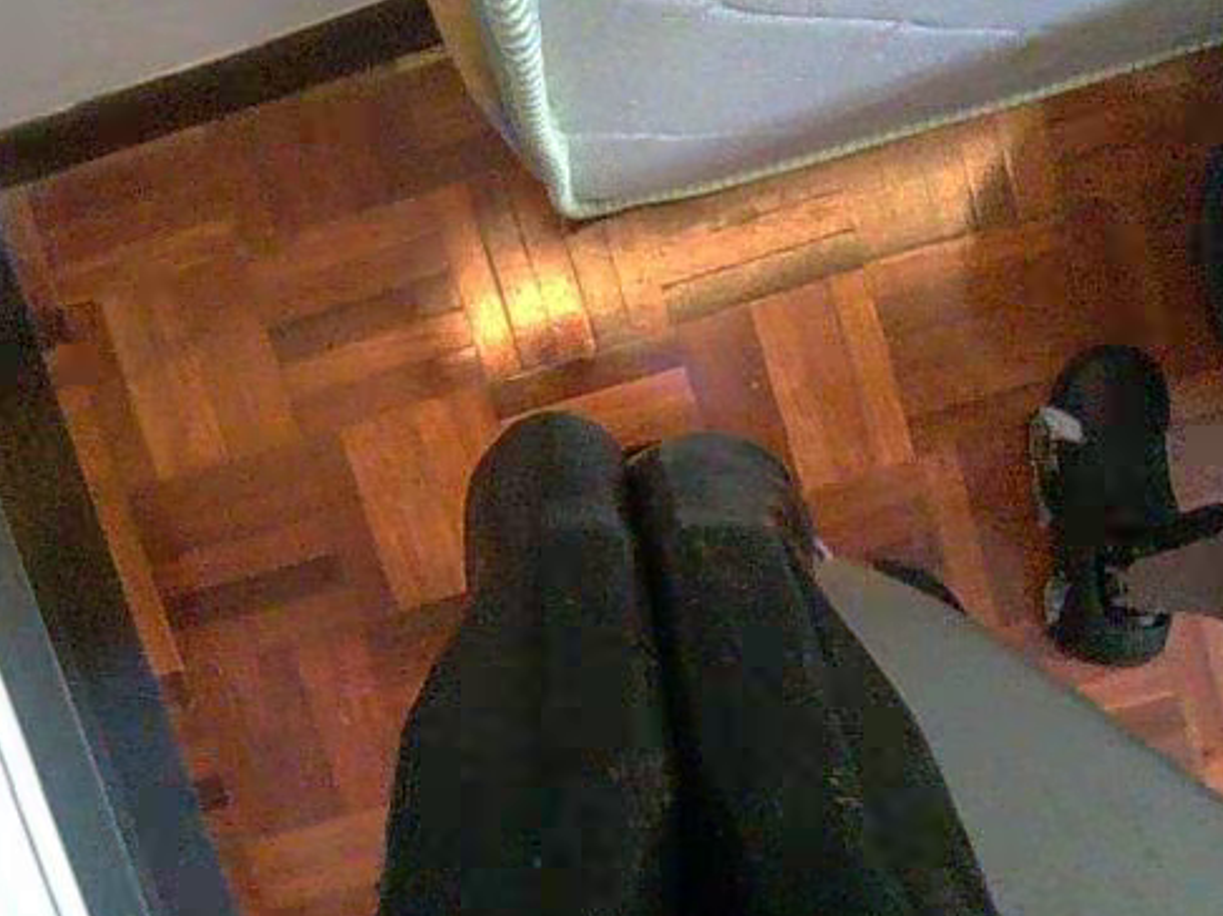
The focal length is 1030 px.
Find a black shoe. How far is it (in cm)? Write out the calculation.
Pixel: (1098, 439)
Edge pixels: (1093, 351), (1119, 664)
Span in pixels = √((1119 - 1093)² + (664 - 351)²) = 314 px
Actual span ≈ 19.6 cm
Distance = focal length × actual span / span in pixels = 1030 × 19.6 / 314 = 64.3 cm
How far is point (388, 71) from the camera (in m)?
0.642
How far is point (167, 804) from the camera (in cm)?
66.4
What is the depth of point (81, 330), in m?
0.675
